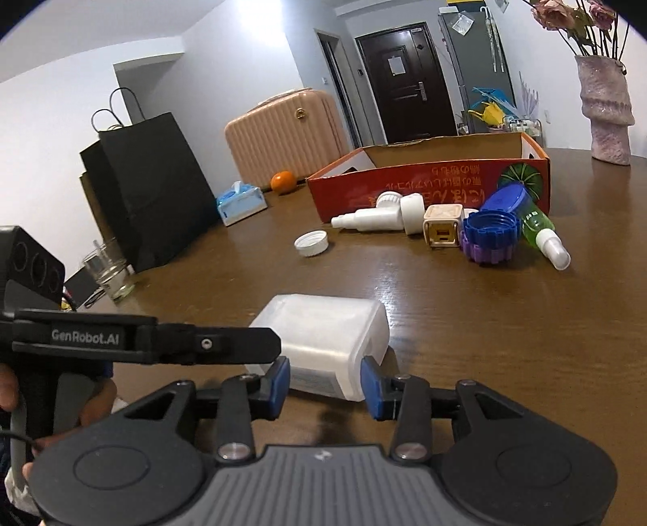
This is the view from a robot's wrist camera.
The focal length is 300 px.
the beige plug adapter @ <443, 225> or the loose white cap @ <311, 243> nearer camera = The beige plug adapter.
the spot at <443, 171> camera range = 314 millimetres.
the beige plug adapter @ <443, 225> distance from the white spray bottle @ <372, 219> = 100 millimetres.
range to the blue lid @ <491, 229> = 228 millimetres.
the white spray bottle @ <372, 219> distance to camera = 353 millimetres.
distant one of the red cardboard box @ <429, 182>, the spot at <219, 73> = The spot at <219, 73>.
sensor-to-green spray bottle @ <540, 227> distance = 220 millimetres.
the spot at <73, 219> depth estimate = 1841 millimetres.
